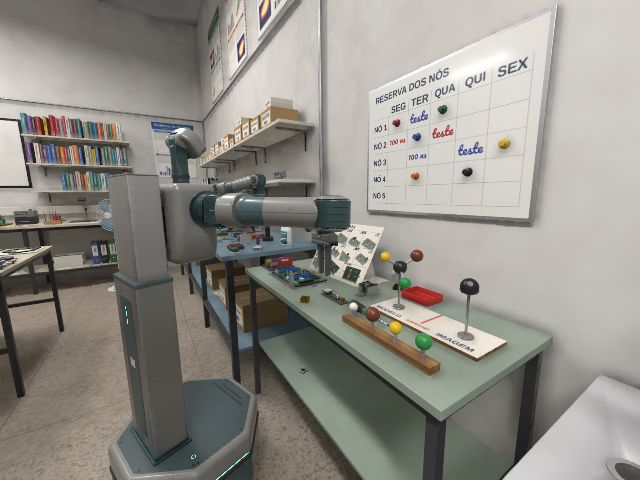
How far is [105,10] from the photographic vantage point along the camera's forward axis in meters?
4.007

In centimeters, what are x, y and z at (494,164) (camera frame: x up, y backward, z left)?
(24.6, -90.2, -56.9)

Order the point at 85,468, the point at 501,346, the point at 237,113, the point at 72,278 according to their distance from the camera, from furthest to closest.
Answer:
the point at 72,278 → the point at 237,113 → the point at 85,468 → the point at 501,346

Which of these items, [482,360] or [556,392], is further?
[556,392]

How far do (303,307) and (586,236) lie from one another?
87.2 cm

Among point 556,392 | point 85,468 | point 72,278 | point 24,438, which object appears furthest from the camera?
point 72,278

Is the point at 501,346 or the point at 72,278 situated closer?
the point at 501,346

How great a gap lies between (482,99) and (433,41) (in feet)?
1.119

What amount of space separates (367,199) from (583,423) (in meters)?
1.088

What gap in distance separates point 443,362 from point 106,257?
4734 mm

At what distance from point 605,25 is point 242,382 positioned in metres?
2.221

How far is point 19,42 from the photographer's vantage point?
11.847ft

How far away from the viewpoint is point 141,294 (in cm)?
91.8

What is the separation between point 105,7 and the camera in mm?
4003

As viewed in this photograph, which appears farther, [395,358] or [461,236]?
[461,236]

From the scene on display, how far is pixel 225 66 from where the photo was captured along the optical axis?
3.425 meters

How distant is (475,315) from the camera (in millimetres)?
956

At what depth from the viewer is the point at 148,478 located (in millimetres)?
957

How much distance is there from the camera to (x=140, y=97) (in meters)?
4.353

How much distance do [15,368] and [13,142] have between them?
11.963 ft

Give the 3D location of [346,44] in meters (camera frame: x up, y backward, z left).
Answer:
(1.046, -1.479, -0.142)

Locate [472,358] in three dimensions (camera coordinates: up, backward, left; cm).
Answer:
(-30.0, -70.0, -38.6)

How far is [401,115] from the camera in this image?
120.1 cm
